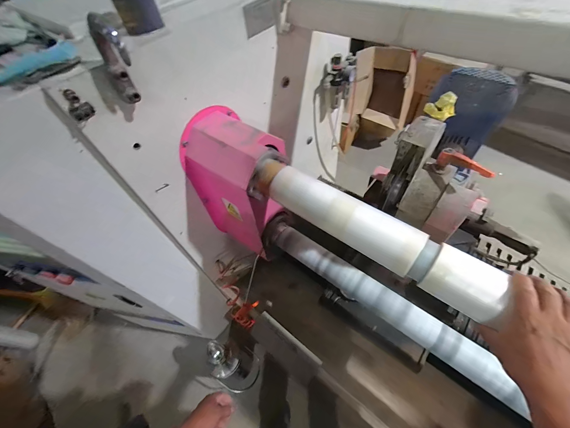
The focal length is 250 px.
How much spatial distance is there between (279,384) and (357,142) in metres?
1.876

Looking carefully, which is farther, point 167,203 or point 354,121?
point 354,121

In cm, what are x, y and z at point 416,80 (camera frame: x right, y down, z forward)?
(104.7, -105.7, 195.1)

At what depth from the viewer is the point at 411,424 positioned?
0.784 m

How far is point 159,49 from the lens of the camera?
46.0 cm

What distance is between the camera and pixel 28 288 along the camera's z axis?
52.35 inches

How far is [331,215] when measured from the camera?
1.592 feet

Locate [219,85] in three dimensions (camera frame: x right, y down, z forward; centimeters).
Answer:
(-16.5, -32.1, 62.2)

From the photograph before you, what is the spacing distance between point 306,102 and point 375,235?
2.243 feet

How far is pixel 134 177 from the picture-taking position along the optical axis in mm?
586

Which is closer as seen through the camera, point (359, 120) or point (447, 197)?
point (447, 197)

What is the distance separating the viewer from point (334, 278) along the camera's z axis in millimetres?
680

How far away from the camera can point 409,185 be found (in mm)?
496

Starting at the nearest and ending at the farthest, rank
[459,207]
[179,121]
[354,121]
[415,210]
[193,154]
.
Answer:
[459,207]
[415,210]
[179,121]
[193,154]
[354,121]

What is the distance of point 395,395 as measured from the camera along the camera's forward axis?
84.0cm

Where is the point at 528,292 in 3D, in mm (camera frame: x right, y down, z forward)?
(333, 107, 335)

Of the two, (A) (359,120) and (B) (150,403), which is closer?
(B) (150,403)

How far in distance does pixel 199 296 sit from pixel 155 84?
91.7 centimetres

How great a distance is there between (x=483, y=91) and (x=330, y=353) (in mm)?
979

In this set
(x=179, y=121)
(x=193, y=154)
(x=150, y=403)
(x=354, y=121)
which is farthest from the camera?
(x=354, y=121)

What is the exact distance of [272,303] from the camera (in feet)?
3.672

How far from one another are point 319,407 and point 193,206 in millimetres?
1123

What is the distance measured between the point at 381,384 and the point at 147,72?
1.128 meters
